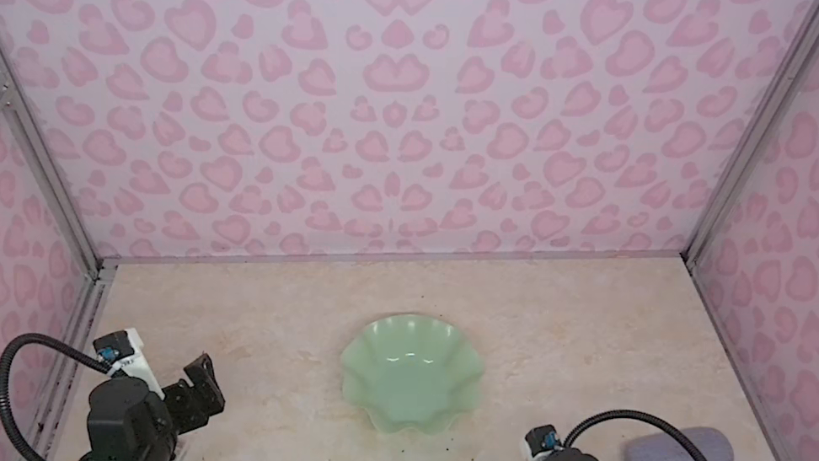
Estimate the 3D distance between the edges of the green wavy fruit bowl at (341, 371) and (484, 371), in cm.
22.9
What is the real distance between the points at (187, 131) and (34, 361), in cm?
47.4
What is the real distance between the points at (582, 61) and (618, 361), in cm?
49.3
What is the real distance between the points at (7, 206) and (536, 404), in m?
0.91
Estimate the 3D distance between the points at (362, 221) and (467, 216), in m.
0.20
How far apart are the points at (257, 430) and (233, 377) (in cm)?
11.5
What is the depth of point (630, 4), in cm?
91.0
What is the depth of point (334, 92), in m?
1.01
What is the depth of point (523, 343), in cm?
110.5
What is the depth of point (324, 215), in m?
1.20
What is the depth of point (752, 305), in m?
1.10
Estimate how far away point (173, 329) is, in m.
1.14
